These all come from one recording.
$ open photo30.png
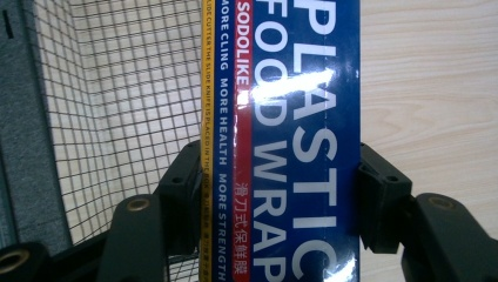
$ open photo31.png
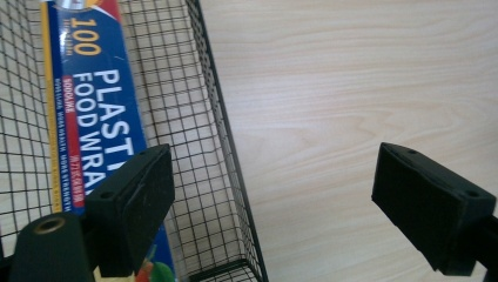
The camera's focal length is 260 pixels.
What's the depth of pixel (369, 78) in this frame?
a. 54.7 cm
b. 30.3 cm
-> b. 30.3 cm
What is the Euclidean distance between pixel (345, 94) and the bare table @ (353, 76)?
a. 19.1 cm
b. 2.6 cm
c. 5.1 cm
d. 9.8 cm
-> b. 2.6 cm
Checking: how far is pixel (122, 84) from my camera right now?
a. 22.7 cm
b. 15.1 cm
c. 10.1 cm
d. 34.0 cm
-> b. 15.1 cm
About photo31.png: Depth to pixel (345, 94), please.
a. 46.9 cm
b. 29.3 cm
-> b. 29.3 cm
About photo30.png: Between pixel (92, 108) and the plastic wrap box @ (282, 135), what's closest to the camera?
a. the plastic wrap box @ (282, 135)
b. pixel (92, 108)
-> a. the plastic wrap box @ (282, 135)
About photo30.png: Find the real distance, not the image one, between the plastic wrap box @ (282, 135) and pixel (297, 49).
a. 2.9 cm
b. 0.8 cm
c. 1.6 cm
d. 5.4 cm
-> a. 2.9 cm
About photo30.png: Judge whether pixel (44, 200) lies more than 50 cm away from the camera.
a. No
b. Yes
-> b. Yes
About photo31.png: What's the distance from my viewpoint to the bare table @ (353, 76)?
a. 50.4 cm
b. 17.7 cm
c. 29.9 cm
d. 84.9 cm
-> c. 29.9 cm
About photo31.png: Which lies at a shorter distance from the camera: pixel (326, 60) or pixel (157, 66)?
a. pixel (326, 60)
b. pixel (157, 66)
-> b. pixel (157, 66)
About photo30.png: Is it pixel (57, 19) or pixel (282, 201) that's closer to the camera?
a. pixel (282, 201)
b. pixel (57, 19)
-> a. pixel (282, 201)
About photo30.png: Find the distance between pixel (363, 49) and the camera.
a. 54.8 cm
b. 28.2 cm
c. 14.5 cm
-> b. 28.2 cm
